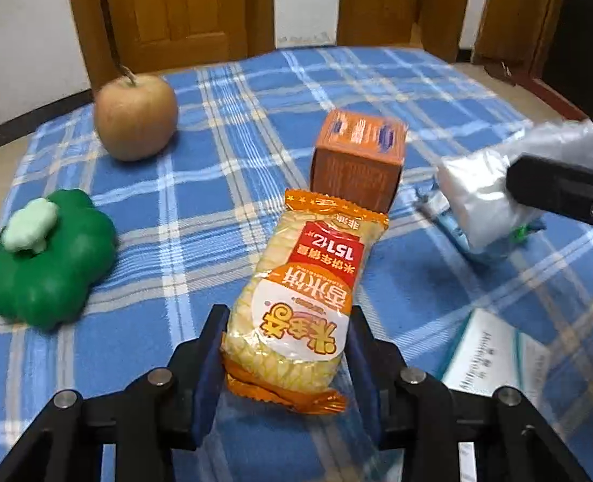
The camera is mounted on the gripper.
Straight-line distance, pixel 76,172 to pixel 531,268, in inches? 13.3 in
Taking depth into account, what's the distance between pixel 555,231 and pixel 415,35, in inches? 103.5 in
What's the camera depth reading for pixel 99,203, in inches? 7.8 in
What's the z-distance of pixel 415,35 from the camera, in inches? 83.9 in
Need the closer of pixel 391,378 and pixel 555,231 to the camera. pixel 391,378
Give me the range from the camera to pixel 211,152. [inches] 9.2 in
